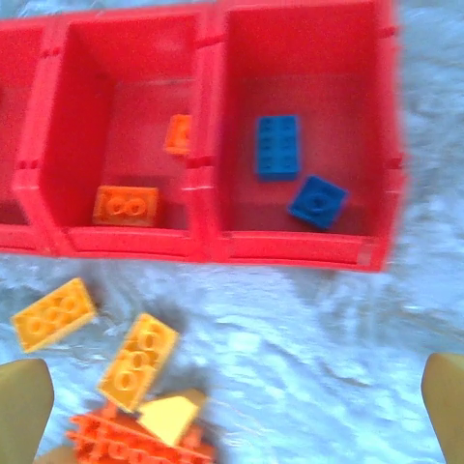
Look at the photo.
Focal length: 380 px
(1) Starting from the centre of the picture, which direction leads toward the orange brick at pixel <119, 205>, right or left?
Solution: left
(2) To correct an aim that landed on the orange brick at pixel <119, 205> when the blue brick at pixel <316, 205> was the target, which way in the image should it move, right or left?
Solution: right
